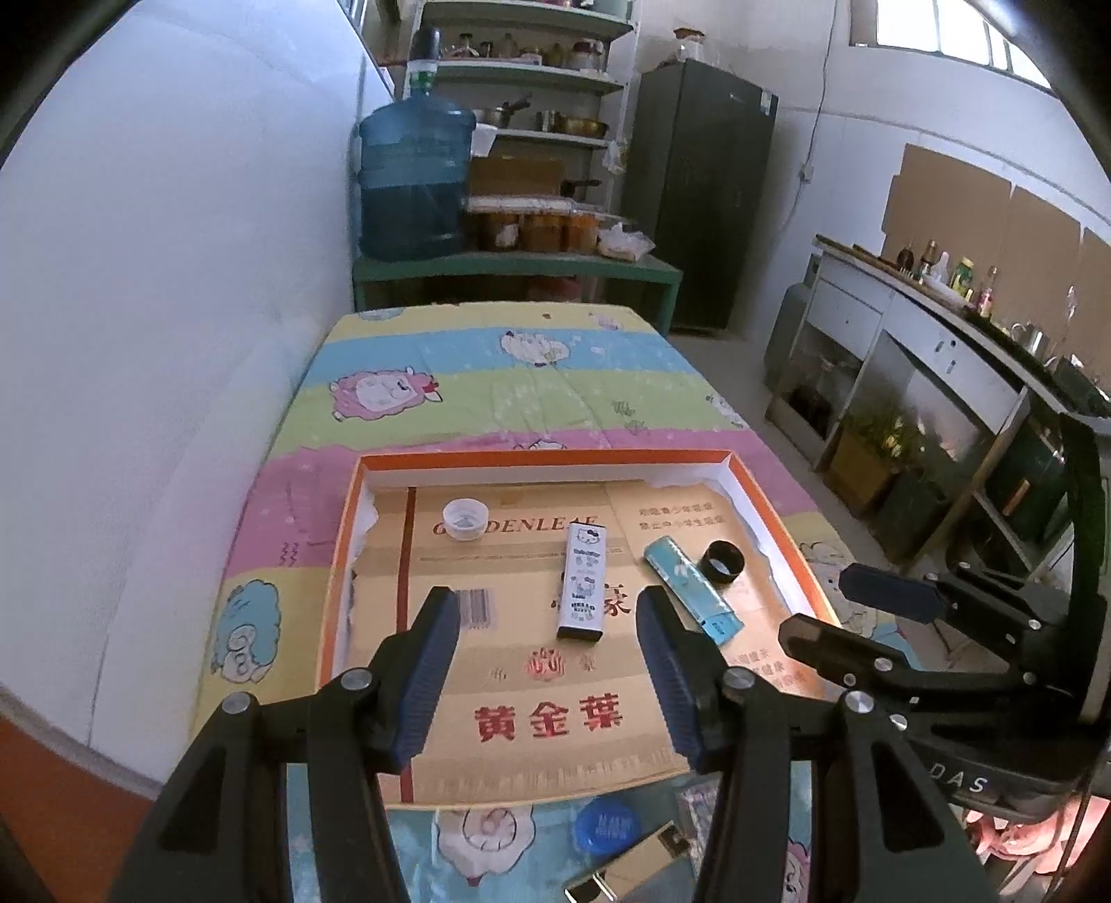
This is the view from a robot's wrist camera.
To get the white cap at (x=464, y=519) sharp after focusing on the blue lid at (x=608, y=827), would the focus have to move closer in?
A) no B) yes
A
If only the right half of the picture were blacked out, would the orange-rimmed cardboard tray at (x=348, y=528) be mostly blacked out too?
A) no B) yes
A
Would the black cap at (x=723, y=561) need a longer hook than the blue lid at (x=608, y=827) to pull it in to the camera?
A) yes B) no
A
